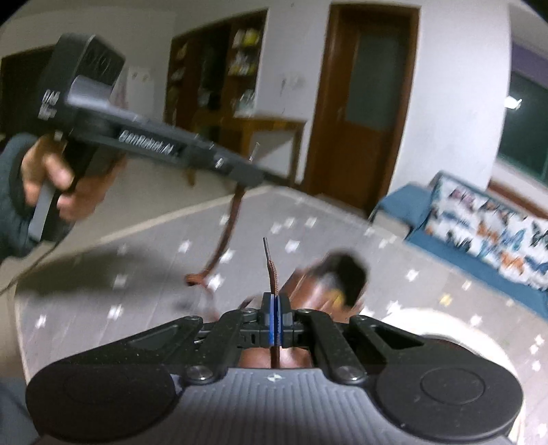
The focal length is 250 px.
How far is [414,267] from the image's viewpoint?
1.498ft

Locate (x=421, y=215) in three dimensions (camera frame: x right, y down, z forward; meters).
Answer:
(0.854, -0.122, 1.291)

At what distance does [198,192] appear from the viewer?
7.834ft

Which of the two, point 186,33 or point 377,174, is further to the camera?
point 186,33

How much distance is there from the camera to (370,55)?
1830 millimetres

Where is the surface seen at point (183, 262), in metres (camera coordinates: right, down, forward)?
(-0.144, 0.040, 0.386)

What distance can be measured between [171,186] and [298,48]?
1.949m

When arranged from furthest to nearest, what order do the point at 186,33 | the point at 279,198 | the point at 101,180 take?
the point at 186,33 → the point at 279,198 → the point at 101,180

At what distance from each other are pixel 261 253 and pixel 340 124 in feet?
7.528

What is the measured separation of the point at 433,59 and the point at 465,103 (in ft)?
1.392

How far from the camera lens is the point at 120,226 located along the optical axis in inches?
66.14

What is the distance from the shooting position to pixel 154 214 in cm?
191.3

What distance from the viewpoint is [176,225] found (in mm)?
484

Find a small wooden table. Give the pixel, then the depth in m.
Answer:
[277, 123], 2.010 m

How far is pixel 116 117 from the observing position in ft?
0.390

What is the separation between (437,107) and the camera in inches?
57.19

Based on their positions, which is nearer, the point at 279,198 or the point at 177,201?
the point at 279,198

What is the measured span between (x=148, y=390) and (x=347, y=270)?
0.291 meters
